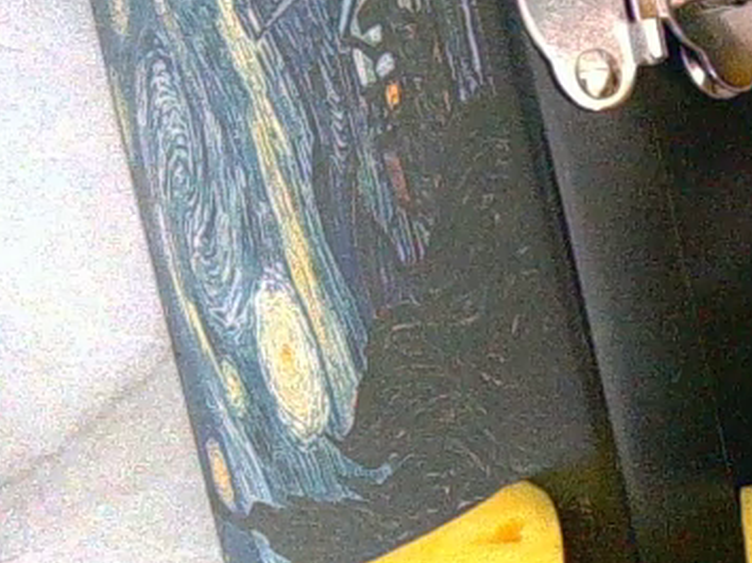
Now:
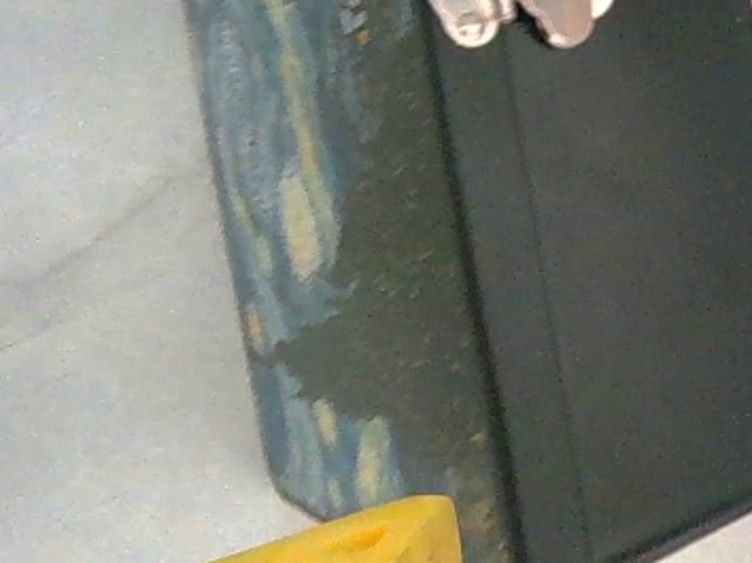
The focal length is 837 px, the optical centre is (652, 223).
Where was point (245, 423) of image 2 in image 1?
out of view
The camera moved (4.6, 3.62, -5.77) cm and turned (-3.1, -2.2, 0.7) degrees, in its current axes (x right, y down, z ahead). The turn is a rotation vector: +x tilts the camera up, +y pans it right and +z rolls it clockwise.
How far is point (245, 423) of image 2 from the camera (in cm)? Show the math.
Same point in image 1: out of view, so can't triangulate
Depth by eye ≈ 28.3 cm
